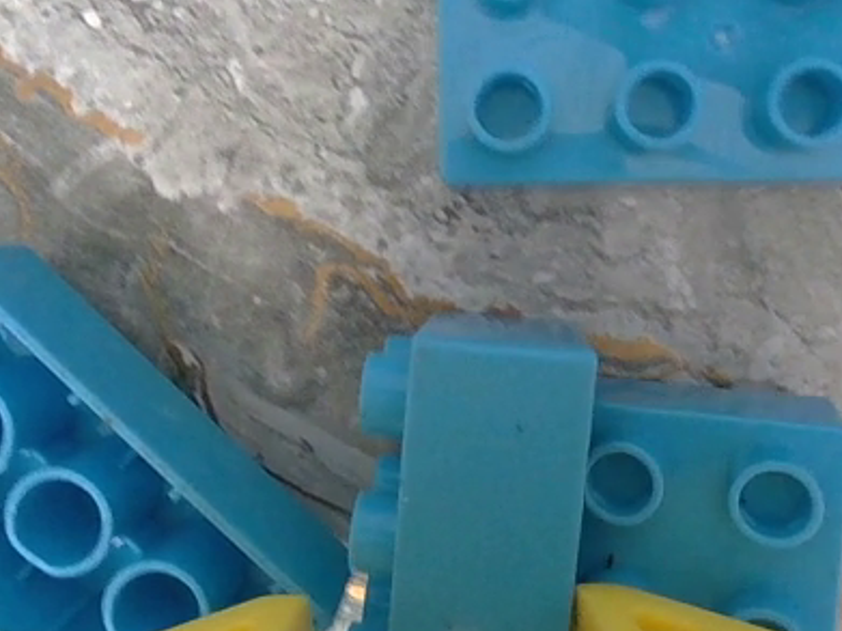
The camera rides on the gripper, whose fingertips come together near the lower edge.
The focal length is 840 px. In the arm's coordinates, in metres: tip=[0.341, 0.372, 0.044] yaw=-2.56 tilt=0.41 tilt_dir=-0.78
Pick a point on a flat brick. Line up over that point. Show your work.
Flat brick: pixel (754, 494)
Going straight down, the gripper lands at: (443, 629)
Offset right in the picture ≈ 0.035 m
Offset up in the picture ≈ 0.014 m
Picture right, in the arm's axes = (cos(yaw), sin(yaw)) = (cos(-2.56), sin(-2.56)) = (-0.836, -0.549)
Picture up, in the arm's axes = (-sin(yaw), cos(yaw)) = (0.549, -0.836)
Move = offset right × picture right + offset up × picture up = 0.035 × (-0.836, -0.549) + 0.014 × (0.549, -0.836) = (-0.022, -0.031) m
New position = tip + move = (0.341, 0.372) + (-0.022, -0.031) = (0.319, 0.341) m
Length of the move = √((-0.022)² + (-0.031)²) = 0.038 m
Already lined up (within 0.02 m)? 0.038 ≥ 0.02, so no
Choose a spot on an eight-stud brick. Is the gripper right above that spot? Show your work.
Eight-stud brick: pixel (733, 31)
Going straight down, the gripper lands at: (443, 629)
Offset right in the picture ≈ 0.033 m
Offset up in the picture ≈ 0.066 m
Picture right, in the arm's axes = (cos(yaw), sin(yaw)) = (cos(-2.56), sin(-2.56)) = (-0.836, -0.549)
Picture up, in the arm's axes = (-sin(yaw), cos(yaw)) = (0.549, -0.836)
Move = offset right × picture right + offset up × picture up = 0.033 × (-0.836, -0.549) + 0.066 × (0.549, -0.836) = (0.009, -0.073) m
New position = tip + move = (0.341, 0.372) + (0.009, -0.073) = (0.350, 0.299) m
Length of the move = √(0.009² + (-0.073)²) = 0.074 m
Lined up (within 0.02 m)? 0.074 ≥ 0.02, so no
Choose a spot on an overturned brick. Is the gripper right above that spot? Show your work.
Overturned brick: pixel (44, 483)
Going straight down, the gripper lands at: (443, 629)
Offset right in the picture ≈ -0.047 m
Offset up in the picture ≈ 0.016 m
Picture right, in the arm's axes = (cos(yaw), sin(yaw)) = (cos(-2.56), sin(-2.56)) = (-0.836, -0.549)
Picture up, in the arm's axes = (-sin(yaw), cos(yaw)) = (0.549, -0.836)
Move = offset right × picture right + offset up × picture up = -0.047 × (-0.836, -0.549) + 0.016 × (0.549, -0.836) = (0.048, 0.012) m
New position = tip + move = (0.341, 0.372) + (0.048, 0.012) = (0.389, 0.384) m
Length of the move = √(0.048² + 0.012²) = 0.049 m
Lined up (within 0.02 m)? 0.049 ≥ 0.02, so no
